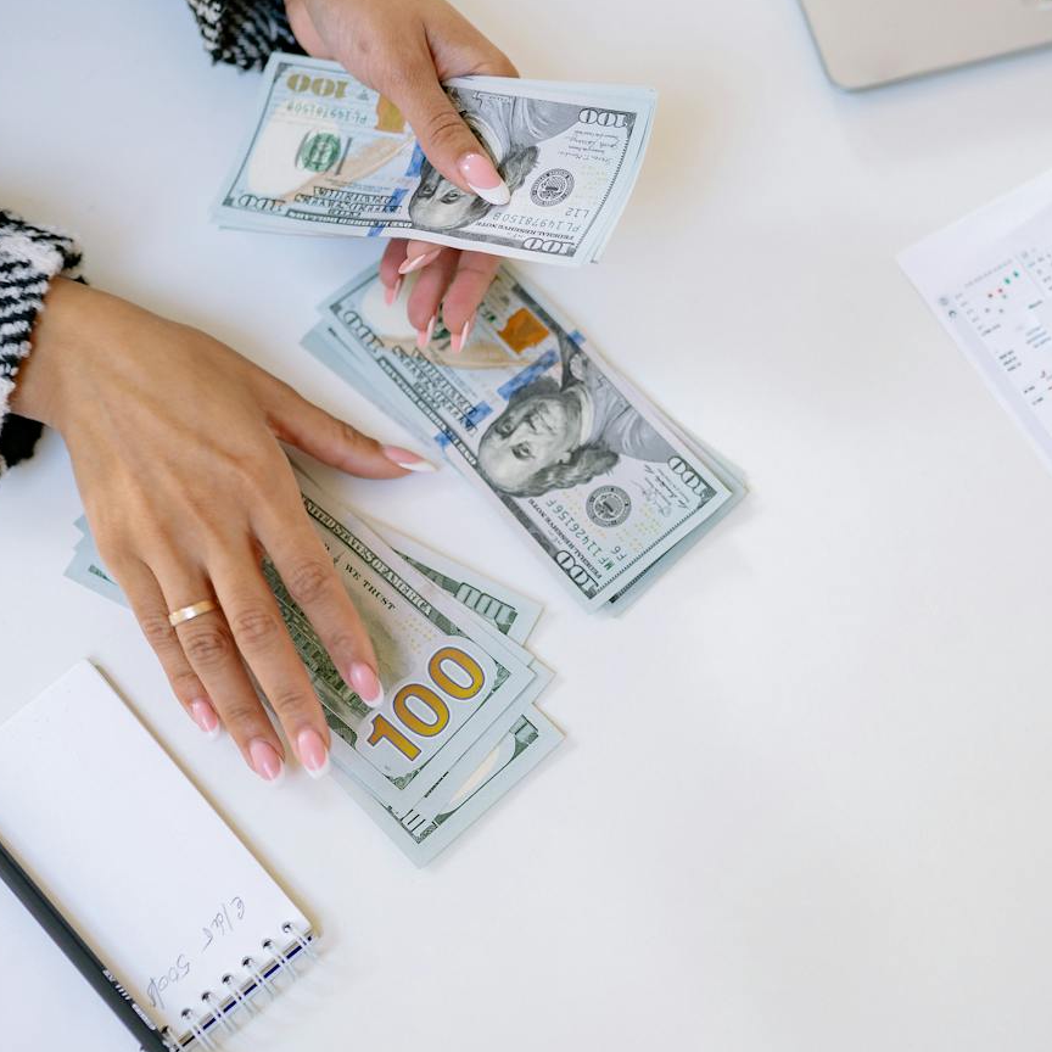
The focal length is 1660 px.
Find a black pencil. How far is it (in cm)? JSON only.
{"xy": [88, 967], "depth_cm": 51.9}
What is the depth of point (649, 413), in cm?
58.0
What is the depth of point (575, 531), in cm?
56.7
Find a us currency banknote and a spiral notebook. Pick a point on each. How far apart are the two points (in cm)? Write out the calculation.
Us currency banknote: pixel (421, 681), depth ≈ 55.7 cm
Spiral notebook: pixel (104, 891), depth ≈ 53.6 cm
Gap across the image ≈ 11.9 cm
Depth gap = 55.7 - 53.6 = 2.1 cm
Straight-line distance = √(gap across the image² + depth gap²) = √(11.9² + 2.1²) = 12.1 cm
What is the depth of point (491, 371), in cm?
58.4
